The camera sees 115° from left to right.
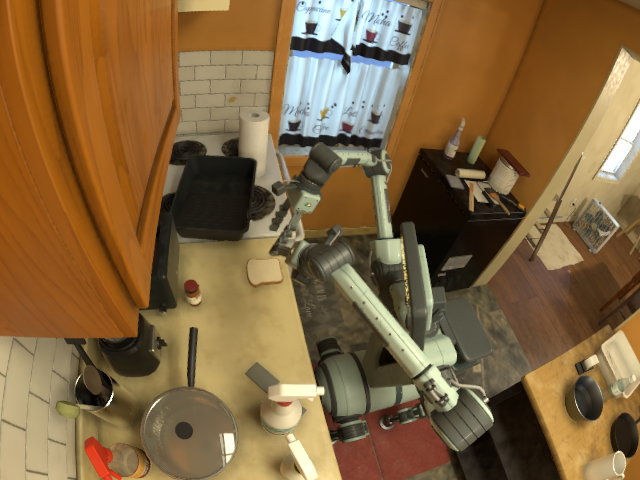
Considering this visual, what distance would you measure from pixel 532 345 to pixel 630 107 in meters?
2.852

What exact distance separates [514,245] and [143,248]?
2.352 meters

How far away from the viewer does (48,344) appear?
485 millimetres

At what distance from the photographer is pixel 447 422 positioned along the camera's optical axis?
390 mm

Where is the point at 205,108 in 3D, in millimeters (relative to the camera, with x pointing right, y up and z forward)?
(-593, 681, 1489)

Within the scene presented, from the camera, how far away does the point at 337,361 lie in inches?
45.12

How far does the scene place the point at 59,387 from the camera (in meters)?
0.487

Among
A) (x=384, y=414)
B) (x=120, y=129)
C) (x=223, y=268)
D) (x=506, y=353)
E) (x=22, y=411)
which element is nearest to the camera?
(x=120, y=129)

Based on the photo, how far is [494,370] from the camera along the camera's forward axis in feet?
6.150

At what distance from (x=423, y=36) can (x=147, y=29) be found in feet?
5.145

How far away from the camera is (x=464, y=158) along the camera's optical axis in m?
2.030

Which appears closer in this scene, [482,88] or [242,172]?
[242,172]

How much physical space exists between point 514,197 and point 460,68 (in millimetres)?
894

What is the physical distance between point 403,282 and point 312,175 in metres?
0.423

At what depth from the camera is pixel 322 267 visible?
0.502 m

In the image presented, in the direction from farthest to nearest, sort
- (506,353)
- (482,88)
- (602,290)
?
1. (602,290)
2. (506,353)
3. (482,88)

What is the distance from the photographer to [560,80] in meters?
1.360

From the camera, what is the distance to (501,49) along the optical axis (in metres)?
1.540

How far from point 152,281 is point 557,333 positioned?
2.950 m

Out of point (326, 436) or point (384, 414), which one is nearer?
point (326, 436)

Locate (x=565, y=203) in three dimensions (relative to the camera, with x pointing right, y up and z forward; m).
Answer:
(3.018, 0.449, 3.110)

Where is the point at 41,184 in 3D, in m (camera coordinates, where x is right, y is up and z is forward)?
(-0.211, 0.042, 0.175)

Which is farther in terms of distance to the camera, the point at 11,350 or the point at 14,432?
the point at 11,350
